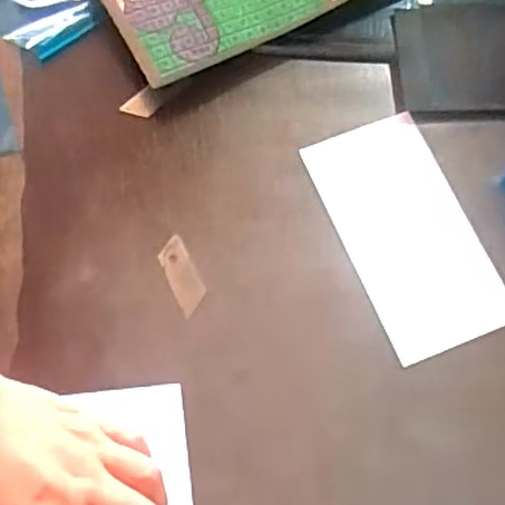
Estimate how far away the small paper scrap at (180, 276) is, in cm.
45.1
